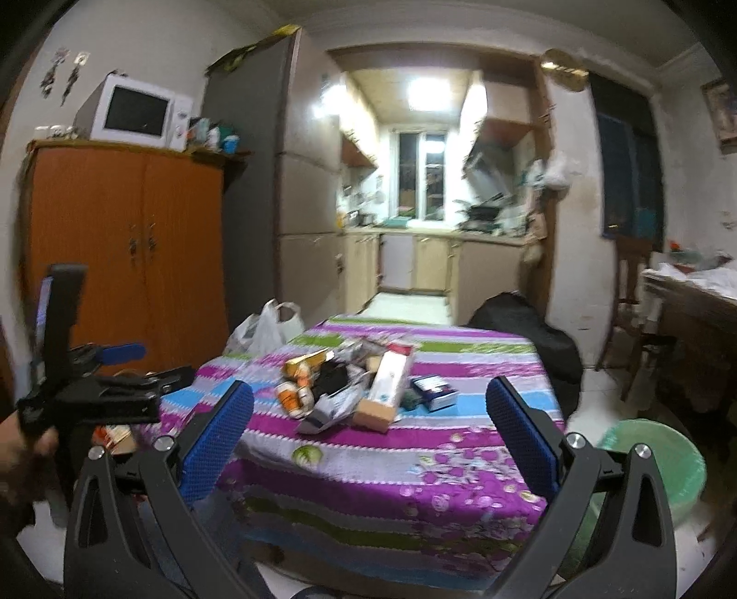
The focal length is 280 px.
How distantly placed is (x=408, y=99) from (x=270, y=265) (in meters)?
2.699

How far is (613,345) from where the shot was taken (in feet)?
4.610

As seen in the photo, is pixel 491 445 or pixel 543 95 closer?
pixel 491 445

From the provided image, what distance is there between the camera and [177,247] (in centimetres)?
83.0

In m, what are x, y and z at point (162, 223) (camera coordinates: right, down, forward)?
(-0.716, -0.280, 0.743)

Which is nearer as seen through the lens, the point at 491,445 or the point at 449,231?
the point at 491,445

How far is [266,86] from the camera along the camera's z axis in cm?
93.7

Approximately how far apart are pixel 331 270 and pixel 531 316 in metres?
1.188

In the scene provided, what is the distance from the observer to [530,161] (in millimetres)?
1688

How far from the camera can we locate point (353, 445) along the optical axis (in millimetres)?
346

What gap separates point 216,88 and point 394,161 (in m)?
2.910

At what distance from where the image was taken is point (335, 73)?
4.011ft

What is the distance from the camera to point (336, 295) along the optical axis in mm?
1682

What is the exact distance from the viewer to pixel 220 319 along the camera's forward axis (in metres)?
1.111

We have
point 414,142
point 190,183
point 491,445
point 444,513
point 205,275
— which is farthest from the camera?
point 414,142

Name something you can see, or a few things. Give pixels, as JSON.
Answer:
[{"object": "green-lined round bin", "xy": [663, 465]}]

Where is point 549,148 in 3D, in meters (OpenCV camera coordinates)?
(1.079, -0.951, 1.269)

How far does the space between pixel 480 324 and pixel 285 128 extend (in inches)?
56.59
